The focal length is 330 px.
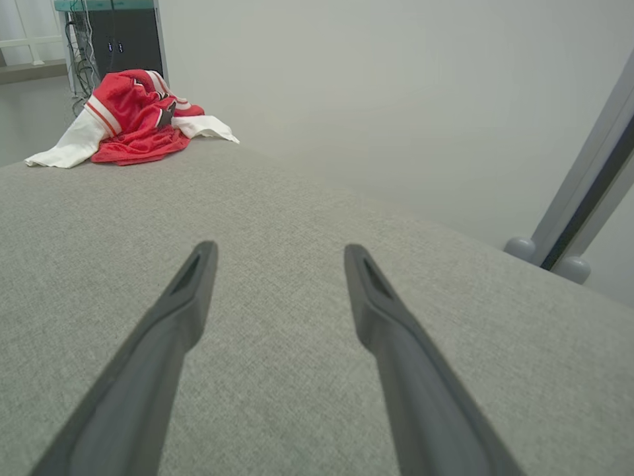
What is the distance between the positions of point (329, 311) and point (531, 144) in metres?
0.452

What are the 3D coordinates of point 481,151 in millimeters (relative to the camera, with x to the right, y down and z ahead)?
(258, -137, 531)

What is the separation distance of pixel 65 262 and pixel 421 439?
25.7cm

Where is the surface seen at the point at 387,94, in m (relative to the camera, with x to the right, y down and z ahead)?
(0.124, -0.253, 0.581)

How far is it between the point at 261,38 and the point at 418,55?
0.351 m

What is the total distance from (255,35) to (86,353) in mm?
733

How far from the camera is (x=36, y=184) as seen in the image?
0.309 meters

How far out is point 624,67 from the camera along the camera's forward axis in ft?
1.314

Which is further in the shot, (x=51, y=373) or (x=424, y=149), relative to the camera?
(x=424, y=149)

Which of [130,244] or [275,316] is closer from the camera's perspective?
[275,316]

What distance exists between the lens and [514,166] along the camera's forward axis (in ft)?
1.686

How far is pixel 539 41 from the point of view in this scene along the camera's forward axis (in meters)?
0.435

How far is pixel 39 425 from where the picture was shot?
0.134m

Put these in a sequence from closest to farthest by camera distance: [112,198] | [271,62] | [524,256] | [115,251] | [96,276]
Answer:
1. [96,276]
2. [115,251]
3. [112,198]
4. [524,256]
5. [271,62]

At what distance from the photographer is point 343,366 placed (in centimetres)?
17.7

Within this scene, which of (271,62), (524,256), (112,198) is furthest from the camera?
(271,62)

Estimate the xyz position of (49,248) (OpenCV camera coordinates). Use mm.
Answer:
(-207, 9, 227)

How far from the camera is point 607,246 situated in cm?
49.1

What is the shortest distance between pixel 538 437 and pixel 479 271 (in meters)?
0.131

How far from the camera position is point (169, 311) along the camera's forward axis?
7.6 cm

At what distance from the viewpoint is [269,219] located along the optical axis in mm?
292

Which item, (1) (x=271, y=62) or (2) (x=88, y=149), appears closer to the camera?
(2) (x=88, y=149)

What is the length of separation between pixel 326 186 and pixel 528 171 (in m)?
0.330
